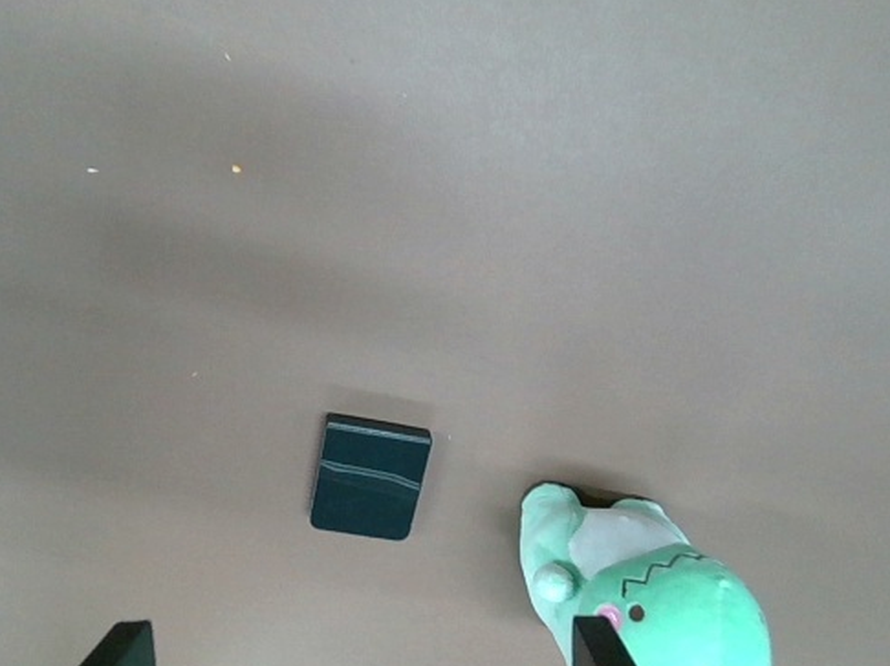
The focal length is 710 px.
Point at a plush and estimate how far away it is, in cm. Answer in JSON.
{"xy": [616, 562], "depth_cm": 40.4}
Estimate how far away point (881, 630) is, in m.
0.562
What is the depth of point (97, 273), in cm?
43.3
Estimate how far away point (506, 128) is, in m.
0.409
